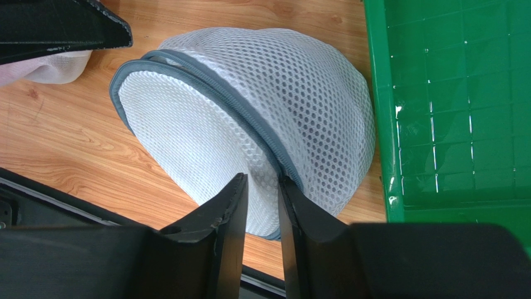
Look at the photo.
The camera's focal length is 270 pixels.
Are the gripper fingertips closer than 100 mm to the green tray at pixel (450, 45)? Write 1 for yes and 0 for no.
0
